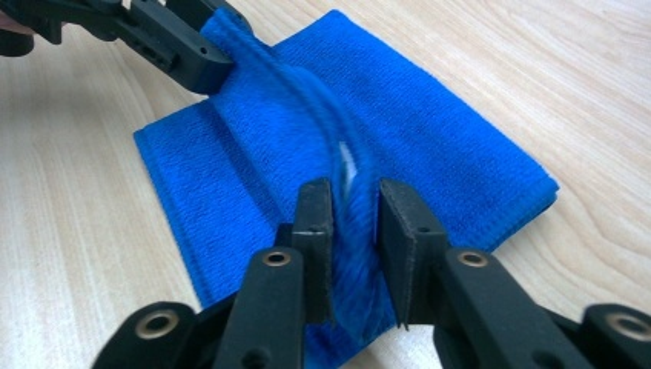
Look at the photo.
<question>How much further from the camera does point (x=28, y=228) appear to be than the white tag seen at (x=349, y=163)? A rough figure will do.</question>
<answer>about 6 centimetres</answer>
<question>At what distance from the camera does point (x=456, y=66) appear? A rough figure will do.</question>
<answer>about 21 centimetres</answer>
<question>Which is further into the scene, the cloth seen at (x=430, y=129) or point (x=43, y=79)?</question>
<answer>point (x=43, y=79)</answer>
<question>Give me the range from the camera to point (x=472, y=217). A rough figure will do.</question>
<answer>about 13 centimetres</answer>
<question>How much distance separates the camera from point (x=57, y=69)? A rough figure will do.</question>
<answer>about 23 centimetres</answer>
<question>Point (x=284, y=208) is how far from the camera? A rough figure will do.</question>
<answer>about 12 centimetres</answer>
